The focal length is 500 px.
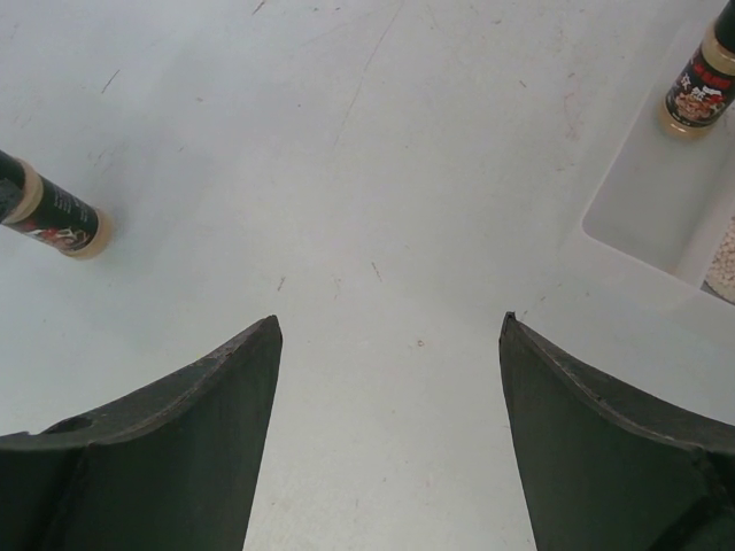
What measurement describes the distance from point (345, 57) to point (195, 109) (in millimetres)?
127

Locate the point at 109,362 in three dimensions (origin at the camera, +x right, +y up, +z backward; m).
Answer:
(-0.177, -0.060, -0.348)

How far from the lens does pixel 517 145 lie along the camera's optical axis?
1.167 ft

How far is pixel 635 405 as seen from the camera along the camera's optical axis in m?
0.08

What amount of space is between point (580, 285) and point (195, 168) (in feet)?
0.96

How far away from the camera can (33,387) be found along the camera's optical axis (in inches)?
13.81

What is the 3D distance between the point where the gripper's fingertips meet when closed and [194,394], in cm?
7.0

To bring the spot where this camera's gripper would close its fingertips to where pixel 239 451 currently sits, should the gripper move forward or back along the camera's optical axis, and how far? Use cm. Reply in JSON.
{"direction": "back", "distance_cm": 3.9}

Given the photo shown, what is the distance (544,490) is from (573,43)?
0.38m

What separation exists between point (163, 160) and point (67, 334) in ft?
0.48

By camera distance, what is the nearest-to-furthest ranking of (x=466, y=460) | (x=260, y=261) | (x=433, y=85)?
(x=466, y=460)
(x=260, y=261)
(x=433, y=85)

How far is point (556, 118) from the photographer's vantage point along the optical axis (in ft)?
1.17

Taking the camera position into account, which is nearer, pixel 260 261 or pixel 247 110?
pixel 260 261

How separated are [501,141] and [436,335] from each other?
0.497ft

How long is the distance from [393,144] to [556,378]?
0.30 meters

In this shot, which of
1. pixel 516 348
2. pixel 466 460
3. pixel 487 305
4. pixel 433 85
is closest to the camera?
pixel 516 348

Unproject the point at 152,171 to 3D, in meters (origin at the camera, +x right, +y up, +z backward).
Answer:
(-0.166, 0.080, -0.391)

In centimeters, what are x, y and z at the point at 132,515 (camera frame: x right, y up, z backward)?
(-3.1, -3.2, -6.6)

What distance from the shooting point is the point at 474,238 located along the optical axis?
33.9cm

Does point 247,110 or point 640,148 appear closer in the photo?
point 640,148

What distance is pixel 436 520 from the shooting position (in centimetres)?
29.0

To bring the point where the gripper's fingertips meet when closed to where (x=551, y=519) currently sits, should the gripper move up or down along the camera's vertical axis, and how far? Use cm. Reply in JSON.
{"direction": "down", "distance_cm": 3.4}

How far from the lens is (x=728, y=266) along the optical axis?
0.28 m

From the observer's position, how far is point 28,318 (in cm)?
36.7

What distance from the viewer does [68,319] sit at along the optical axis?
0.36 meters

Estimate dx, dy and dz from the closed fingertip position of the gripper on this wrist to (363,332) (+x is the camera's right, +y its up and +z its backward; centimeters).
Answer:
(-0.9, -2.1, -18.1)
